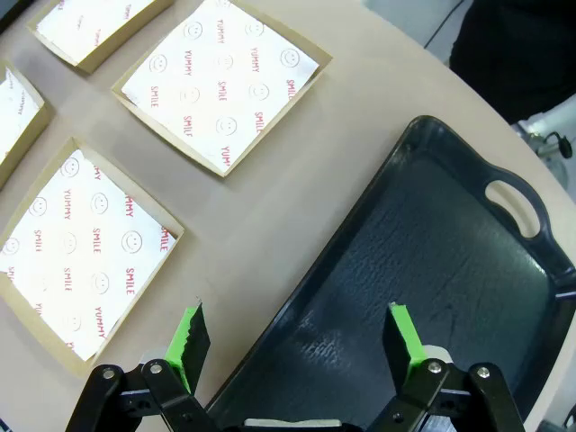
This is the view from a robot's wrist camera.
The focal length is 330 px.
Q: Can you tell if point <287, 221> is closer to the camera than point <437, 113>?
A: yes
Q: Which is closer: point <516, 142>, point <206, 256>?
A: point <206, 256>
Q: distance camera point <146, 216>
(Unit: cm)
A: 23
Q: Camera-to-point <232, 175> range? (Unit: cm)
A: 25
